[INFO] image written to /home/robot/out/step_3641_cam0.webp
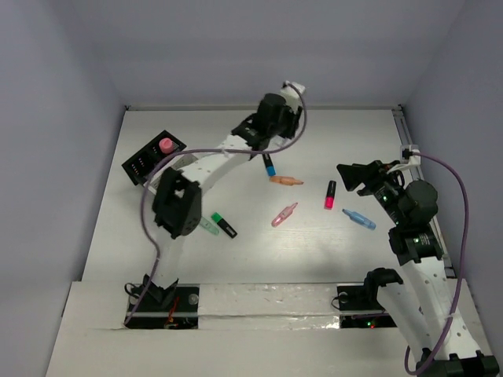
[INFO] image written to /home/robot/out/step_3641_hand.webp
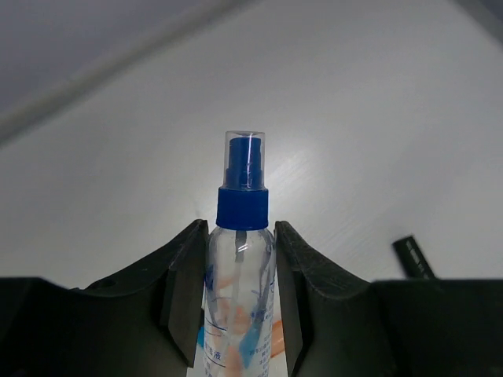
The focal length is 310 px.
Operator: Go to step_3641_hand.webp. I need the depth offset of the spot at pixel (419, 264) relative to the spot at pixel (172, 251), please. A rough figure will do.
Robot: ~21 centimeters
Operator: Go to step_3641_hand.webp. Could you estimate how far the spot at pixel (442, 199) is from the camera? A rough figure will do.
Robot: ~34 centimeters
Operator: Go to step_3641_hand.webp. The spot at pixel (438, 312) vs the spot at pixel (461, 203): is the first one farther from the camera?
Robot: no
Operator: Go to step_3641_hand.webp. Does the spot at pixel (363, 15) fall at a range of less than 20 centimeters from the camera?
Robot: no
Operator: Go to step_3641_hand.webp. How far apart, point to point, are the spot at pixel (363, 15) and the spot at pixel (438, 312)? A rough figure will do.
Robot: ~46 centimeters
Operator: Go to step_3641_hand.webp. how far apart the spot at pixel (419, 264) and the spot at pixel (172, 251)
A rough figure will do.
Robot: ~29 centimeters
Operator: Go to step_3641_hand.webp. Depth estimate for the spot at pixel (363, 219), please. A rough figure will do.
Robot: ~33 centimeters
